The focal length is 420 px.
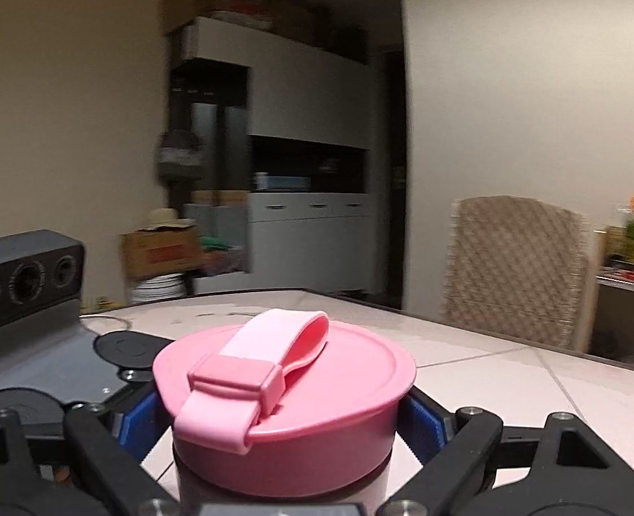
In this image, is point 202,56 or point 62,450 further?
point 202,56

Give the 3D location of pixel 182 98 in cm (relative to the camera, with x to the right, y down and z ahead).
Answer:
(-81.2, -100.3, 239.4)

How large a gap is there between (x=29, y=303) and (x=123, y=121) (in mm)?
2376

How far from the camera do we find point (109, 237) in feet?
7.207

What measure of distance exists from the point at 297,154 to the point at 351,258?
34.04 inches

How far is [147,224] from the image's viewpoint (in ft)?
7.708

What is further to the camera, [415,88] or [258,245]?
[258,245]

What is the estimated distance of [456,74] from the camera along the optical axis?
132.0cm

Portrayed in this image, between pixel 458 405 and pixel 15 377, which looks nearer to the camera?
pixel 15 377

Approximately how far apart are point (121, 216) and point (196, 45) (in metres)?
1.074

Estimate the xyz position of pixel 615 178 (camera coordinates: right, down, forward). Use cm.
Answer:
(87.3, -24.8, 98.8)

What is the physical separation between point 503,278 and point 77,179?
6.937 feet

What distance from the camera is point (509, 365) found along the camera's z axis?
466mm

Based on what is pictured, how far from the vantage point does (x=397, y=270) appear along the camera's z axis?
3.322 m

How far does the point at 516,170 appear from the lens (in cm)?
122.0

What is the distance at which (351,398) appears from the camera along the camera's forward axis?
111mm

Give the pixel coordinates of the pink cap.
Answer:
(286,389)

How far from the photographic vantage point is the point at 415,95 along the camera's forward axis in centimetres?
144.8
